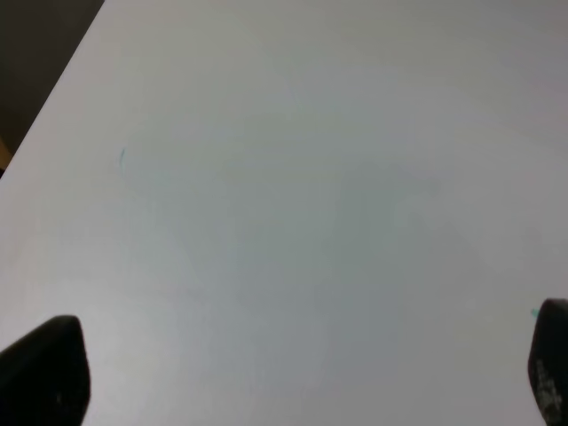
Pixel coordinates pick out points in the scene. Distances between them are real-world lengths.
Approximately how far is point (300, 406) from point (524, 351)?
264mm

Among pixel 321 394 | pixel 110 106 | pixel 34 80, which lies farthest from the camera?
pixel 34 80

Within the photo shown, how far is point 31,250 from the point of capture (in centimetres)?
38.9

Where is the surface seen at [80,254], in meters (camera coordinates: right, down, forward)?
(-0.150, 0.028, 0.391)

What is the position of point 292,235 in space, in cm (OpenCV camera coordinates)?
(0.3, 1.5, 41.4)

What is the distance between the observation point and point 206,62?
52.1 cm

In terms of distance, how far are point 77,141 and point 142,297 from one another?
16.0 cm

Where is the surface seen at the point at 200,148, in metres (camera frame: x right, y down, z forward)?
(-0.075, -0.057, 0.457)

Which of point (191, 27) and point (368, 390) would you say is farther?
point (191, 27)

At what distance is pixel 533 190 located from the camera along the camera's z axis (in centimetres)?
45.8

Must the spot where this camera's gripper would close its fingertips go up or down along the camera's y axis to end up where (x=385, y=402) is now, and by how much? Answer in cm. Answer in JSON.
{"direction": "down", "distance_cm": 9.0}

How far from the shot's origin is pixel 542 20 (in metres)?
0.604

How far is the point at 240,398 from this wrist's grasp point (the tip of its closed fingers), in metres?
0.236

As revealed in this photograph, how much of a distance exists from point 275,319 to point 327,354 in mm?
43

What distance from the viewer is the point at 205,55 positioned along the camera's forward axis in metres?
0.528

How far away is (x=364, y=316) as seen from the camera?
0.380 metres

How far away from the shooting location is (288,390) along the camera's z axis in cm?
34.6

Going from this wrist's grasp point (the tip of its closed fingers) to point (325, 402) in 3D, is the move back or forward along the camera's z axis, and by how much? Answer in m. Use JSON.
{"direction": "forward", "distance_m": 0.220}

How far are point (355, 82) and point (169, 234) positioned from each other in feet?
0.781

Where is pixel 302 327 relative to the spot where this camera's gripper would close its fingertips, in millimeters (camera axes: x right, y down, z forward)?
(6, 47, 248)

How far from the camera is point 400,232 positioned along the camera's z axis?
422 mm

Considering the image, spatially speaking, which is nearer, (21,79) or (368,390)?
(368,390)

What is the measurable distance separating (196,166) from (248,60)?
142mm

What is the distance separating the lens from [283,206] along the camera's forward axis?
1.409ft

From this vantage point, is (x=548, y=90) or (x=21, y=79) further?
(x=21, y=79)

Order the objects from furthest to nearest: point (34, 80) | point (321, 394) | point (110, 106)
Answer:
point (34, 80)
point (110, 106)
point (321, 394)

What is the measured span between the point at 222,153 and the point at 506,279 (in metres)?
0.246
